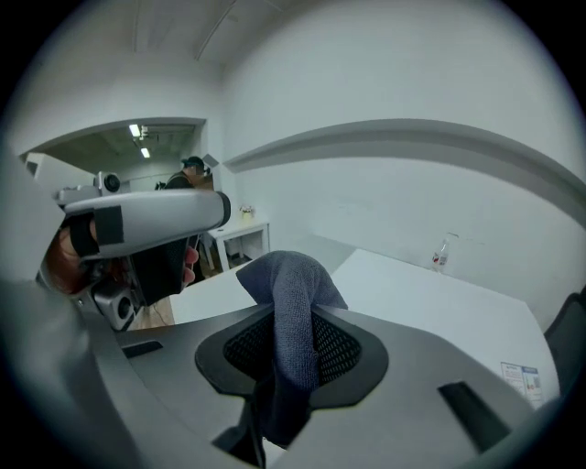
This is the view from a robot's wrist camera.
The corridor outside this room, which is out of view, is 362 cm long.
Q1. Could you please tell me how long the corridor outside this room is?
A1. The corridor outside this room is 362 cm long.

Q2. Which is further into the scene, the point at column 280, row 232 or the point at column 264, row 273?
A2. the point at column 280, row 232

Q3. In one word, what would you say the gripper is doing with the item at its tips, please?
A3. Holding

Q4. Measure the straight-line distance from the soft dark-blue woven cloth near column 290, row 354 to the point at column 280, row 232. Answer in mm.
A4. 1327 mm

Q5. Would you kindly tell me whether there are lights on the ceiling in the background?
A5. Yes, there are.

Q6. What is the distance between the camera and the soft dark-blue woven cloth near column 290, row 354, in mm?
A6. 73 mm

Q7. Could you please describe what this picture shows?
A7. A fisheye view from a gripper shows a dark bluish-grey cloth held above a white table in a white-walled room, with a person in the background.

